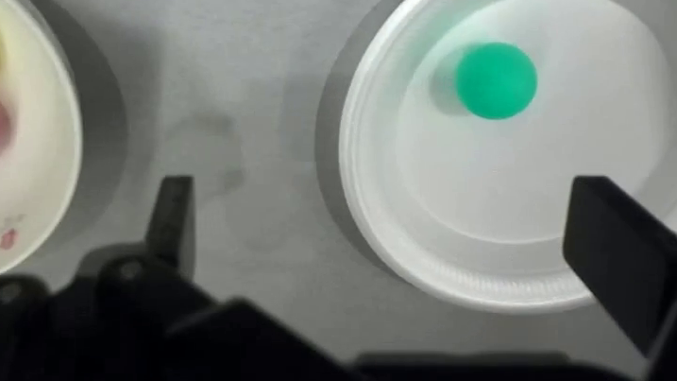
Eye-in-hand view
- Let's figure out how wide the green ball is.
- The real-world width of the green ball is close to 4.0 cm.
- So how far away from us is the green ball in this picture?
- The distance from the camera to the green ball is 34.6 cm.
